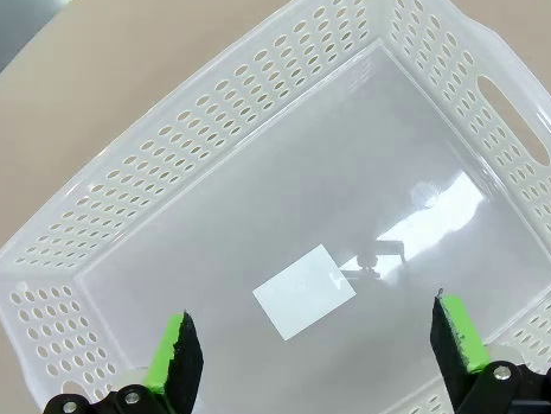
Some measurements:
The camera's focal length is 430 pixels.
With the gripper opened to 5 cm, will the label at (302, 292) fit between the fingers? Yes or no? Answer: yes
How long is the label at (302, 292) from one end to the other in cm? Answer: 5.0
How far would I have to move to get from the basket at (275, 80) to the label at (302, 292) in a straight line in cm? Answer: 12.0
